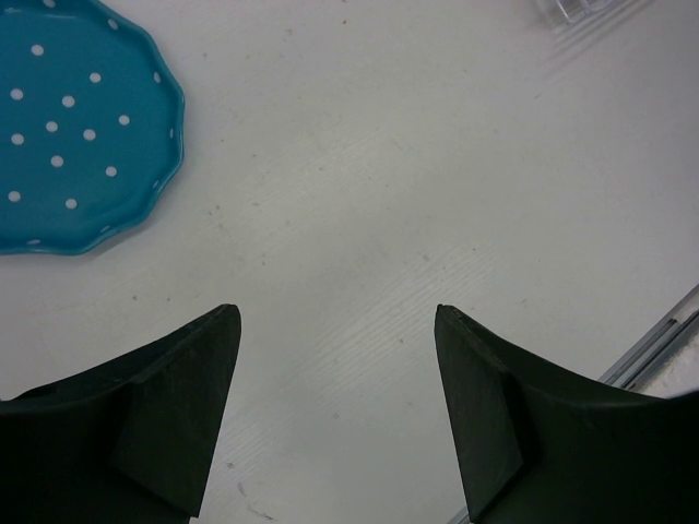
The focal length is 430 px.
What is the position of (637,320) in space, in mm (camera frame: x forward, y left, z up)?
(443, -299, -55)

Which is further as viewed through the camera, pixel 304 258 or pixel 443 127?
pixel 443 127

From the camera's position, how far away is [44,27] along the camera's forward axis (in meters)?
0.305

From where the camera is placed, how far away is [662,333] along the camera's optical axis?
45.0 cm

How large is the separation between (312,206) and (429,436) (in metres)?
0.227

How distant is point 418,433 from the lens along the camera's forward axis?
378 millimetres

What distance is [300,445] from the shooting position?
13.84 inches

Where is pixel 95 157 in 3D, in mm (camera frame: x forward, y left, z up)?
(313, 190, 82)

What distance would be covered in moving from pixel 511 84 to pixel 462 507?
1.321ft

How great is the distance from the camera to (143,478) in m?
0.083

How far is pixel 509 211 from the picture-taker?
1.342 feet

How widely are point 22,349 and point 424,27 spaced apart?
425 mm

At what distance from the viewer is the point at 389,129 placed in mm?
382

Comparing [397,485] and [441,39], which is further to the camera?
[441,39]

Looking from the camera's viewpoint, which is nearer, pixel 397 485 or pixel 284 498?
pixel 284 498

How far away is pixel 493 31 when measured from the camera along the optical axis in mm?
412

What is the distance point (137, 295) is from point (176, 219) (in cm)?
6.5
